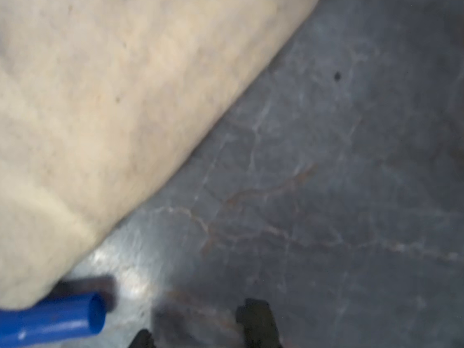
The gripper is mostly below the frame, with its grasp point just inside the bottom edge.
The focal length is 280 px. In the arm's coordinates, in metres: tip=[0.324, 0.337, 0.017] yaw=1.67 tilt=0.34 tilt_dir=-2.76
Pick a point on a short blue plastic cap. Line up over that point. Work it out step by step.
Short blue plastic cap: at (48, 320)
Going straight down, the gripper lands at: (202, 337)
Error right in the image ≈ -0.049 m
Error up in the image ≈ 0.011 m
Image right, in the arm's axes = (cos(yaw), sin(yaw)) = (cos(1.67), sin(1.67)) = (-0.099, 0.995)
Image up, in the arm's axes = (-sin(yaw), cos(yaw)) = (-0.995, -0.099)
Move = error right × image right + error up × image up = -0.049 × (-0.099, 0.995) + 0.011 × (-0.995, -0.099) = (-0.006, -0.050) m
Goal = tip + move = (0.324, 0.337) + (-0.006, -0.050) = (0.318, 0.287) m
Distance to move = √((-0.006)² + (-0.050)²) = 0.050 m
Already lined up (within 0.02 m)? 0.050 ≥ 0.02, so no
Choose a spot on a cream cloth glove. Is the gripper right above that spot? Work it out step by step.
Cream cloth glove: at (39, 98)
Going straight down, the gripper lands at: (202, 337)
Error right in the image ≈ -0.047 m
Error up in the image ≈ 0.076 m
Image right, in the arm's axes = (cos(yaw), sin(yaw)) = (cos(1.67), sin(1.67)) = (-0.099, 0.995)
Image up, in the arm's axes = (-sin(yaw), cos(yaw)) = (-0.995, -0.099)
Move = error right × image right + error up × image up = -0.047 × (-0.099, 0.995) + 0.076 × (-0.995, -0.099) = (-0.071, -0.054) m
Goal = tip + move = (0.324, 0.337) + (-0.071, -0.054) = (0.253, 0.283) m
Distance to move = √((-0.071)² + (-0.054)²) = 0.089 m
Lined up (within 0.02 m)? 0.089 ≥ 0.02, so no
